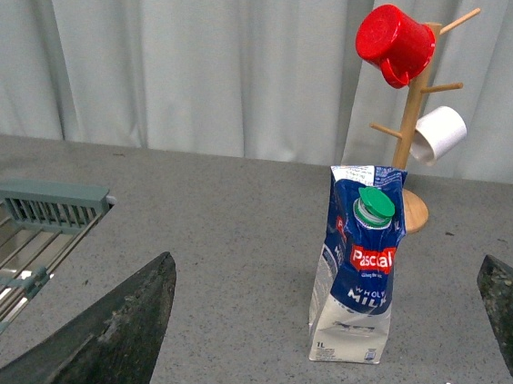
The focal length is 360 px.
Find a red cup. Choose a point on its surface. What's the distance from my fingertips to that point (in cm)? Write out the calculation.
Where the fingertips would meet: at (327, 265), depth ~ 10.2 cm
Red cup: at (393, 42), depth ~ 40.3 cm
Ahead = object depth - fingertip depth = 40.3 - 10.2 = 30.1 cm
Right of the fingertips ~ 10.4 cm
Down from the fingertips ~ -19.5 cm
Straight-line distance = sqrt(ahead**2 + right**2 + down**2) = sqrt(30.1**2 + 10.4**2 + (-19.5)**2) = 37.3 cm
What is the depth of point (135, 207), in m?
0.584
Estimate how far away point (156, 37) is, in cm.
63.3
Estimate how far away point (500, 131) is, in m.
0.663
